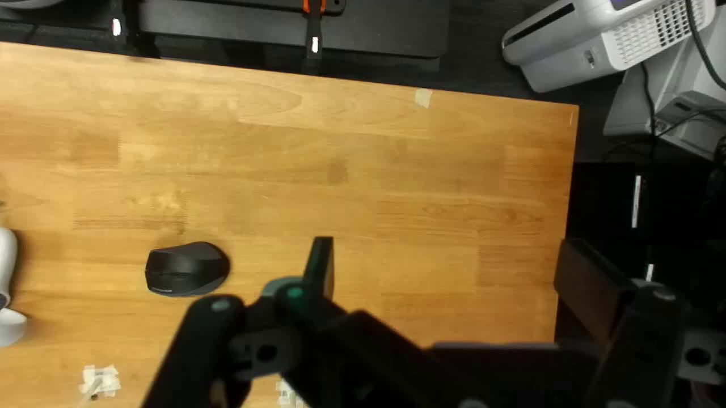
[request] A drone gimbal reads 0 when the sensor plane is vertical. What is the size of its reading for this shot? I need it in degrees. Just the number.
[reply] 78
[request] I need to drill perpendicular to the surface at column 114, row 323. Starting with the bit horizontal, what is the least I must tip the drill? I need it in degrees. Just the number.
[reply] 90
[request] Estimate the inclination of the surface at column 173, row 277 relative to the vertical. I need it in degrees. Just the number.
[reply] 81
